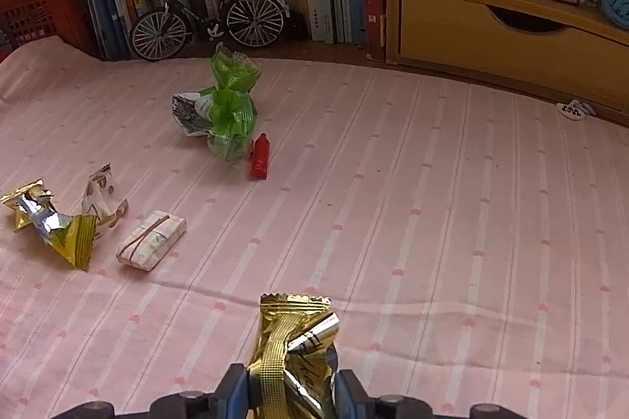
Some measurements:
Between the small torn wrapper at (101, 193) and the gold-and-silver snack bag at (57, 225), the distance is 4 cm.
